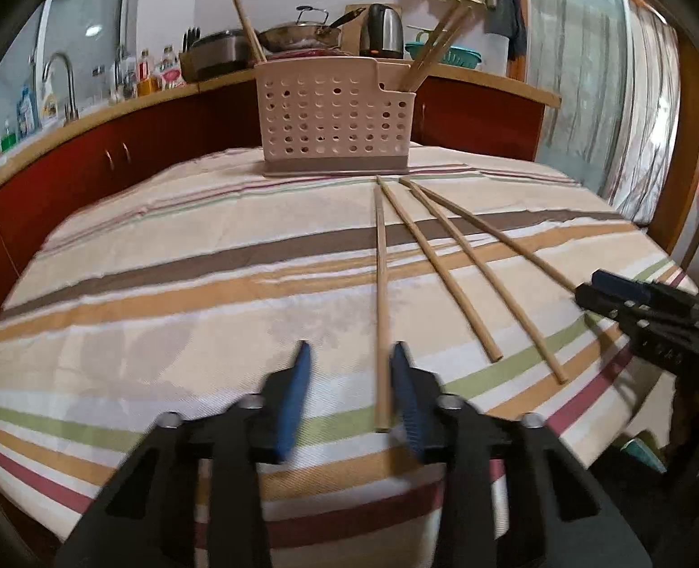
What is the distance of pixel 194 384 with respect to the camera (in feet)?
0.38

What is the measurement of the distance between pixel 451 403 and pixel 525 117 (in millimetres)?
795

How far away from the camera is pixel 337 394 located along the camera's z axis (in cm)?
11.8

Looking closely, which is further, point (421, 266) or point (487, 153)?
point (487, 153)

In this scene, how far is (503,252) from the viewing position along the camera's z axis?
203mm

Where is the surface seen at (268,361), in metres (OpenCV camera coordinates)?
(-0.040, 0.038, 0.130)

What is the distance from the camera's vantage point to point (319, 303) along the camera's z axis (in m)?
0.16

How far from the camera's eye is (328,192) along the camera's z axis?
0.909 ft

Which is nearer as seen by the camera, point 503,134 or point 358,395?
point 358,395

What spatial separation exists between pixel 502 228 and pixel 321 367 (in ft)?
0.69

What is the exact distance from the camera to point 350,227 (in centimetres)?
22.5

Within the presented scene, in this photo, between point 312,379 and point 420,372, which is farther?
point 312,379

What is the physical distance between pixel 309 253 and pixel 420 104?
0.65 metres

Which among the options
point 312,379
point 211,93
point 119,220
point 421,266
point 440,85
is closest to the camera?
point 312,379

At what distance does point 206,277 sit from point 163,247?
0.253 ft

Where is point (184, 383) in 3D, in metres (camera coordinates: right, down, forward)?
(-0.084, 0.050, 0.116)

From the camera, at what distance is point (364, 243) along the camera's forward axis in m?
0.21

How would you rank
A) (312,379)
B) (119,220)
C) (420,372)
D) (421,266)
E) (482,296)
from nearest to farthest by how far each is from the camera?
(420,372) → (312,379) → (482,296) → (421,266) → (119,220)

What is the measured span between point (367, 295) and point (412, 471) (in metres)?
0.10

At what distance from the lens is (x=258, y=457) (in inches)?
2.57

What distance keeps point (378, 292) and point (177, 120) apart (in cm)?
95.1

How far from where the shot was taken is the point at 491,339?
136 millimetres

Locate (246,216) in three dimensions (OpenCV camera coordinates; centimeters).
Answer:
(-9.6, -6.2, 24.1)
